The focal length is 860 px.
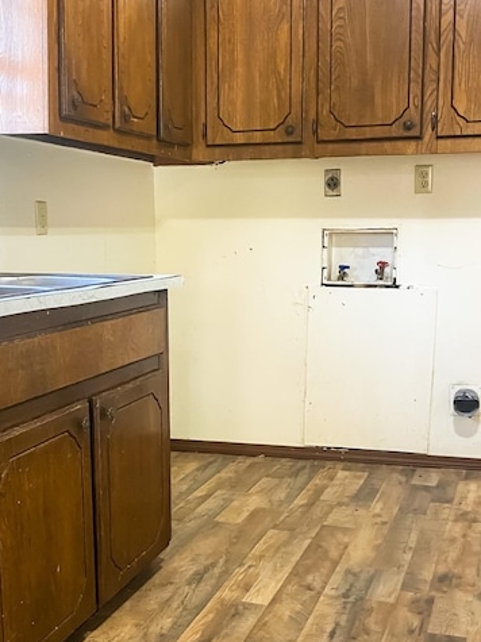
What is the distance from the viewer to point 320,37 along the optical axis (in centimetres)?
337

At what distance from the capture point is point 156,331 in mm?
2455

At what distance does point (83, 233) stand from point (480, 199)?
1.61 m

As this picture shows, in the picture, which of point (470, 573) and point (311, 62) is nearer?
point (470, 573)

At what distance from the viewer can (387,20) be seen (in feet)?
10.9

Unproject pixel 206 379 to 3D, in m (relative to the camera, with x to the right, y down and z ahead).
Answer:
(-0.16, 0.27, 3.96)

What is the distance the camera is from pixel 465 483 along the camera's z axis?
351cm

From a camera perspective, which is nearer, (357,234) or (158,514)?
(158,514)

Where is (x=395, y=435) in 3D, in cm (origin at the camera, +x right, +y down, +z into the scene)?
(67, 50, 376)

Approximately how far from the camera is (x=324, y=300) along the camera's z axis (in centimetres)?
378

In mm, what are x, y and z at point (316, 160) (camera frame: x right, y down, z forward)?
(319, -672, 3696)

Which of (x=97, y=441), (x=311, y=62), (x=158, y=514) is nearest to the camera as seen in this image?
(x=97, y=441)

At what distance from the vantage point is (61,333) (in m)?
1.92

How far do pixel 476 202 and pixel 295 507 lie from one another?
1.45 meters

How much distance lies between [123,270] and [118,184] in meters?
0.35

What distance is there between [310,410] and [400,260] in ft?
2.50

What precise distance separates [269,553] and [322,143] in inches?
63.0

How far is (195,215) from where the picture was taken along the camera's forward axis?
3893 mm

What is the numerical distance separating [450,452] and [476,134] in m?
1.32

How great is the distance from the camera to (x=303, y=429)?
3.86 meters

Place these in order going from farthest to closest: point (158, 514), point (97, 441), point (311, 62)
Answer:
point (311, 62), point (158, 514), point (97, 441)

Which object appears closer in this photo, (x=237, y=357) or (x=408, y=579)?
(x=408, y=579)

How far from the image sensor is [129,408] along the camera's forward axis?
2.27 metres
